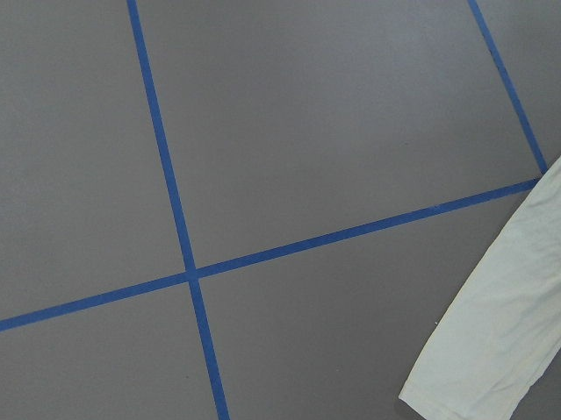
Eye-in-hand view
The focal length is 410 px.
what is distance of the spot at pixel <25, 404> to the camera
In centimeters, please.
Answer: About 36.7 cm.
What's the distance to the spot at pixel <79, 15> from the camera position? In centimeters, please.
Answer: About 46.1 cm.
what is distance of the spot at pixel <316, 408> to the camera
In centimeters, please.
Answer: About 38.1 cm.
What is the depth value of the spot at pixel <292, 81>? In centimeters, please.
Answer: About 45.8 cm.
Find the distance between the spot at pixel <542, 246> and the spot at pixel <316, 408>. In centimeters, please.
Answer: About 28.5 cm.
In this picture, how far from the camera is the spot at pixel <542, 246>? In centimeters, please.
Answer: About 42.6 cm.
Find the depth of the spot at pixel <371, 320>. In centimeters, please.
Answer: About 40.3 cm.
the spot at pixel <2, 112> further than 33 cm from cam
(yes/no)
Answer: Yes.
